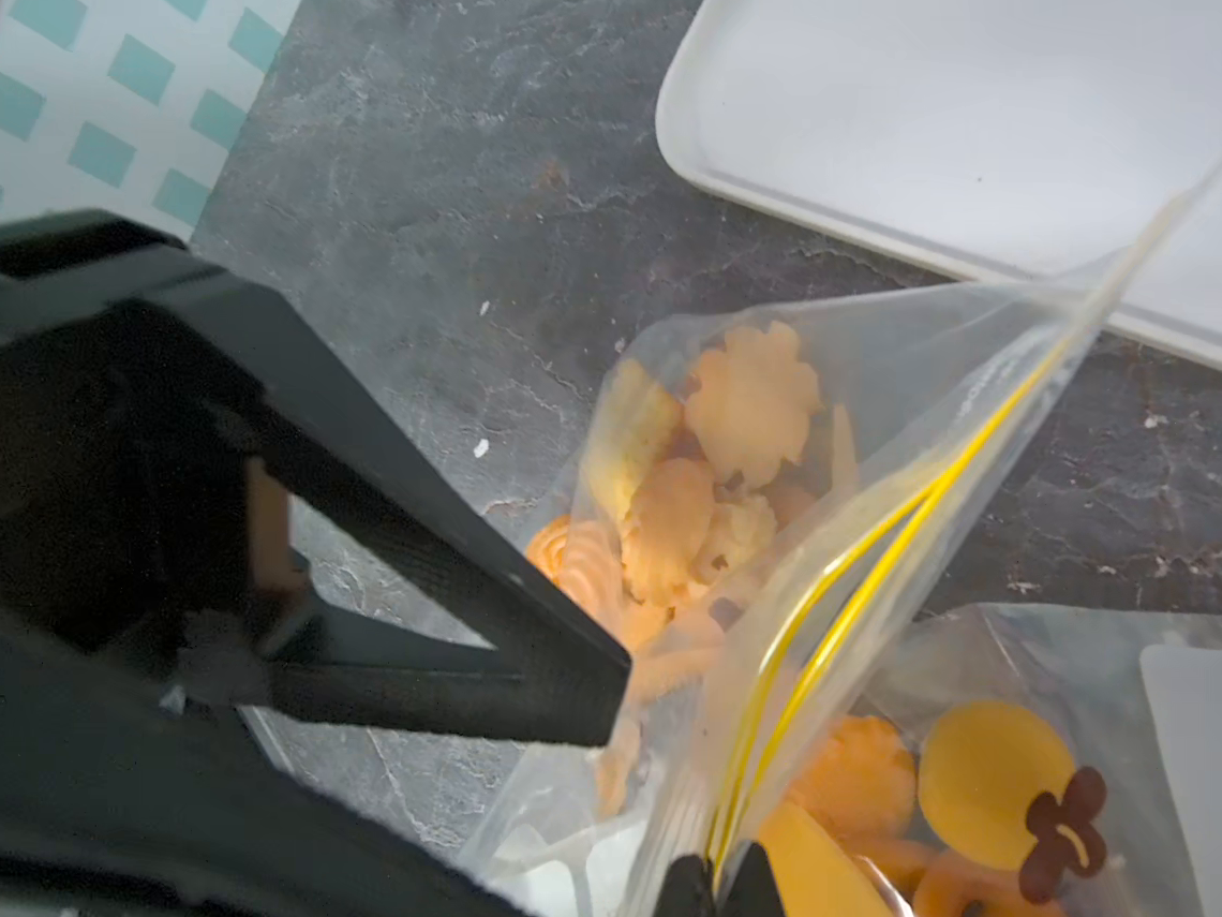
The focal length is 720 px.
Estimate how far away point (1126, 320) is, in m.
0.173
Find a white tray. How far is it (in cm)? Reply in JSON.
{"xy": [964, 69], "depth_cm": 21.6}
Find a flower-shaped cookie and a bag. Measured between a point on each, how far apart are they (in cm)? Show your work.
Flower-shaped cookie: pixel (749, 408), depth ≈ 22.0 cm
Bag: pixel (806, 439), depth ≈ 20.9 cm
Gap in the image plane ≈ 1.9 cm
Depth gap = 22.0 − 20.9 = 1.1 cm
Straight-line distance = √(gap in the image plane² + depth gap²) = √(1.9² + 1.1²) = 2.2 cm
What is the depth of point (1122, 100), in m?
0.191
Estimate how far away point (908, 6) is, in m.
0.230
